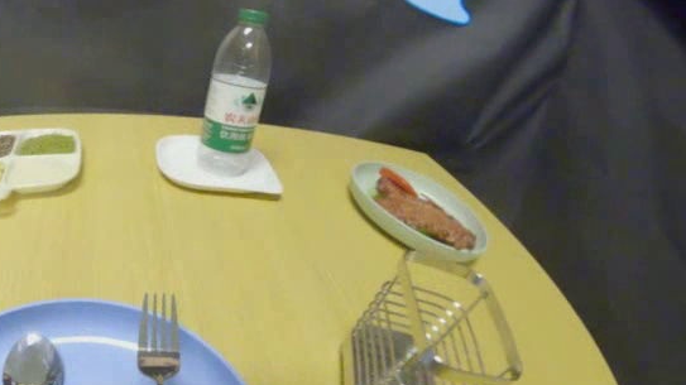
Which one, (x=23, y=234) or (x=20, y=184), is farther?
(x=20, y=184)

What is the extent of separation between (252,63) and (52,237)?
0.961 feet

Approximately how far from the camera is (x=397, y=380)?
235 mm

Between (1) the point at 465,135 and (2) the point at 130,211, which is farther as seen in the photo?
(1) the point at 465,135

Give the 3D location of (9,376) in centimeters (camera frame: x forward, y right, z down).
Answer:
(15.2, -18.2, 11.2)

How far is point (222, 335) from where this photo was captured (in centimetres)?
27.3

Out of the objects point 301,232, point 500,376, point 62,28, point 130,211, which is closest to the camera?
point 500,376

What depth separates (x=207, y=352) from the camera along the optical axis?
0.216 metres

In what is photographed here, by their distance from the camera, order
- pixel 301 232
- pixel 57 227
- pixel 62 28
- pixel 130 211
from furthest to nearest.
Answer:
pixel 62 28, pixel 301 232, pixel 130 211, pixel 57 227

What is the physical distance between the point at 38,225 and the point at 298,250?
9.97 inches

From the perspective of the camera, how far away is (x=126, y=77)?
0.608m

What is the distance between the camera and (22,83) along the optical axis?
52.2cm

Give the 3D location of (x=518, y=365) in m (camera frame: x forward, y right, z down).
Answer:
(0.212, 0.113, 0.099)

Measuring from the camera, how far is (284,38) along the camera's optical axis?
2.259 ft

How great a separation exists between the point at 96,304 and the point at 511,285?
1.705 feet

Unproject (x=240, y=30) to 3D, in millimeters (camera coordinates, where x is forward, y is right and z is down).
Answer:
(418, -87, -207)

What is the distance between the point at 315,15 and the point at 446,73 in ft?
1.008

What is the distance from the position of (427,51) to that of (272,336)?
2.391 ft

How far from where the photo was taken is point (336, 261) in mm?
421

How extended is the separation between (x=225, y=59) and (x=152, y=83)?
11.06 inches

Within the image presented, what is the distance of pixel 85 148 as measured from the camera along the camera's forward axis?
1.469 ft

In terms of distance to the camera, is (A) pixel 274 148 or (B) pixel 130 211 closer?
(B) pixel 130 211

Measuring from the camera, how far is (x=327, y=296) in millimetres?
365
